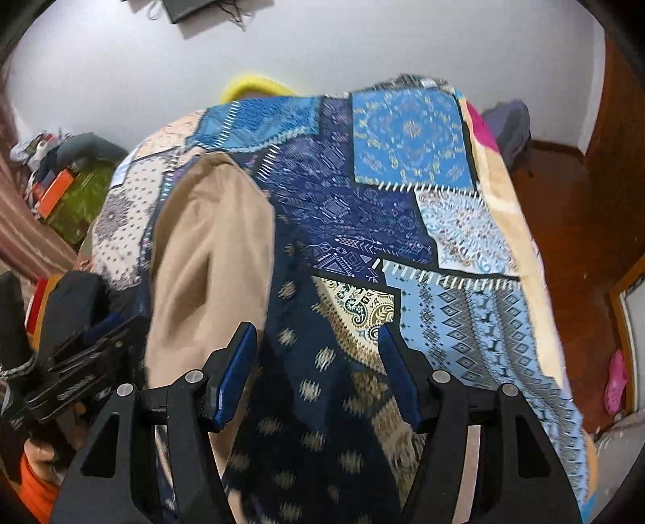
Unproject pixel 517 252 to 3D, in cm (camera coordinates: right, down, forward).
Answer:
(26.8, -1.9, 24.8)

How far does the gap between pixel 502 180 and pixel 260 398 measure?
44.7 centimetres

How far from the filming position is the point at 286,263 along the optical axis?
14.4 cm

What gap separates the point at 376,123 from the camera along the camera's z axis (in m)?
0.317

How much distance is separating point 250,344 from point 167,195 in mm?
342

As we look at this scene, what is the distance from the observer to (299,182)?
0.300m

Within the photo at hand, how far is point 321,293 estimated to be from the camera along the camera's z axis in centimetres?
18.0

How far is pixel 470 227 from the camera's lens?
0.270m

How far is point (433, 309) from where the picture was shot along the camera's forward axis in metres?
0.202

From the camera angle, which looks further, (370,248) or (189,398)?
(370,248)

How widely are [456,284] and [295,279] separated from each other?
6.82 inches

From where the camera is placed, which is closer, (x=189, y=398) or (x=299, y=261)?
(x=189, y=398)

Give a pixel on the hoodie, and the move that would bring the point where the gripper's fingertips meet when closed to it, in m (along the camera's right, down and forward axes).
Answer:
[306, 403], offset (-0.005, 0.026, -0.027)

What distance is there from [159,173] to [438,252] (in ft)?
1.428

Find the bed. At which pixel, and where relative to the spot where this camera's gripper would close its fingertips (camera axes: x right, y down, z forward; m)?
(484, 242), offset (0.205, -0.066, 0.123)

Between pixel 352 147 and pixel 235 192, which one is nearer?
pixel 235 192

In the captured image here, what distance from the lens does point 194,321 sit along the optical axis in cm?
13.7

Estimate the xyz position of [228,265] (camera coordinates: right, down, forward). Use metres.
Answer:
(-0.050, -0.001, 0.138)

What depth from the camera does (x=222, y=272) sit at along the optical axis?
137mm
